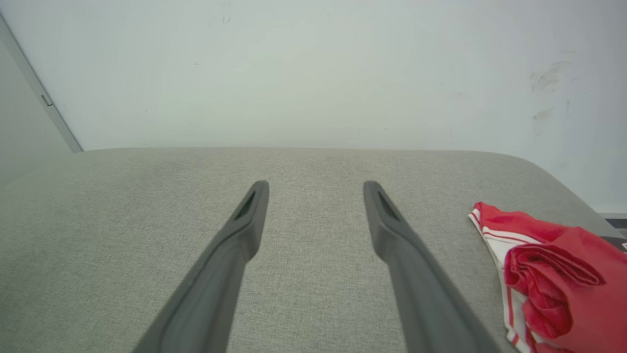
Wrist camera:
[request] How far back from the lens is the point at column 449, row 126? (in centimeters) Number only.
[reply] 60.1
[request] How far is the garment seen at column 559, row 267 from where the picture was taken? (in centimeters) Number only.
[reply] 19.2
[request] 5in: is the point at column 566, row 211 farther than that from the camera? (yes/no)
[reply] yes
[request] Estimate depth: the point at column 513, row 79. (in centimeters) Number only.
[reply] 52.2
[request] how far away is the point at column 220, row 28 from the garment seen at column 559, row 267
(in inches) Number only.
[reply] 27.8
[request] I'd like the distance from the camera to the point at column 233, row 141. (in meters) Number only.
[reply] 0.718
